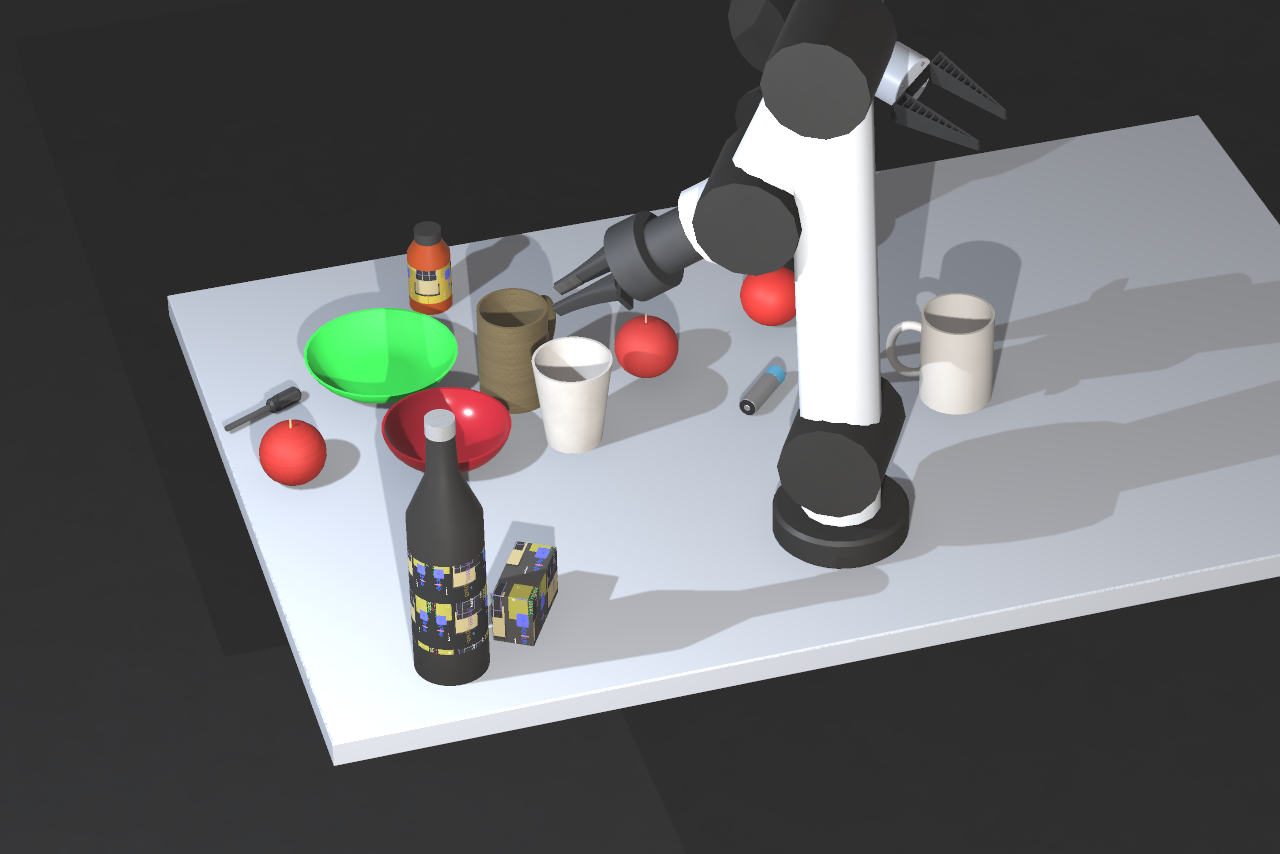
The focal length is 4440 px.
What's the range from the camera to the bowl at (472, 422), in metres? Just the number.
4.73
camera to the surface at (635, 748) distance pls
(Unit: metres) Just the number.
5.54
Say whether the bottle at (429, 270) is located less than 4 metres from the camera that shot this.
Nope.
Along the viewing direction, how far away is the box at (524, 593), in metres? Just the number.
4.42
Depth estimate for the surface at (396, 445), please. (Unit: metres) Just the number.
4.69
